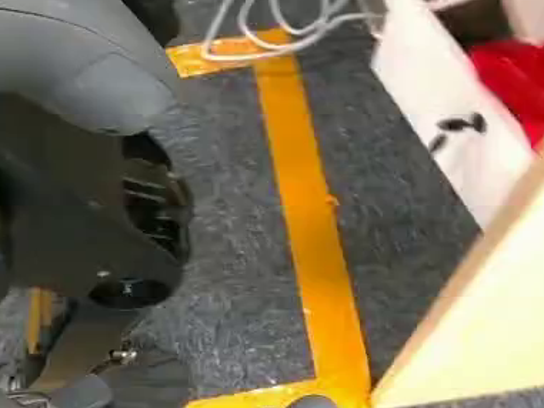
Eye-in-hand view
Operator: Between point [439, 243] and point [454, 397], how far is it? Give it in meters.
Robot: 0.192 m or so.
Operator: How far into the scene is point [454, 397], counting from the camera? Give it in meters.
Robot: The depth is 0.672 m.
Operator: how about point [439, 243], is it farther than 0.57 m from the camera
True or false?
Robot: true
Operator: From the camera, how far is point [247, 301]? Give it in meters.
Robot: Somewhere near 0.718 m.
